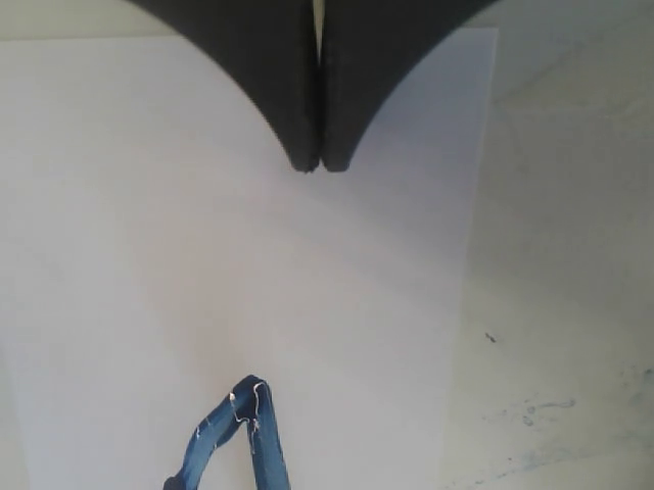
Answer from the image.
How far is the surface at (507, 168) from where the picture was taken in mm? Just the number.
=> 115
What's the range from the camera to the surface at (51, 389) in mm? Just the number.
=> 226
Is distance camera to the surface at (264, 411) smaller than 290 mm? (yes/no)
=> yes
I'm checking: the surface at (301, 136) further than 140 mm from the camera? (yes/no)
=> no
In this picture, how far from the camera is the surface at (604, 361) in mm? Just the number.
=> 119
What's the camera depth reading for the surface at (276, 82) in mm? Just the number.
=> 79
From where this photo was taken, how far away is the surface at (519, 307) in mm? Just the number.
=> 123
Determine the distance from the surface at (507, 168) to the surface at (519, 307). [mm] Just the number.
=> 34
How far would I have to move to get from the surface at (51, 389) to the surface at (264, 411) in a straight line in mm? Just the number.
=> 117
